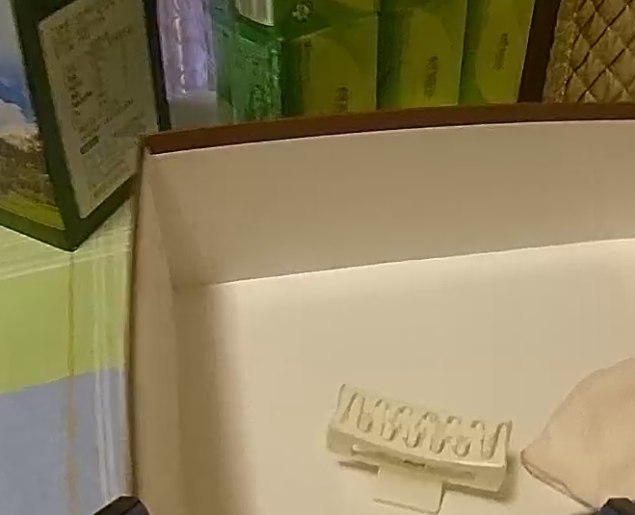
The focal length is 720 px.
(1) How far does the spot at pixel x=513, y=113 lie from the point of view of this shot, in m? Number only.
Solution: 0.399
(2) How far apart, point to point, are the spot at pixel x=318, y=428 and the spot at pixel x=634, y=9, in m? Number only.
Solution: 0.518
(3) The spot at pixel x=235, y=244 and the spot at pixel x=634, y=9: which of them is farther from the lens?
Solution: spot at pixel x=634, y=9
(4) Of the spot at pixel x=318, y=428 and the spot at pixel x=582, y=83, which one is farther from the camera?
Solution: spot at pixel x=582, y=83
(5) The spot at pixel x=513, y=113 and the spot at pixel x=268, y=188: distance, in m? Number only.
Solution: 0.147
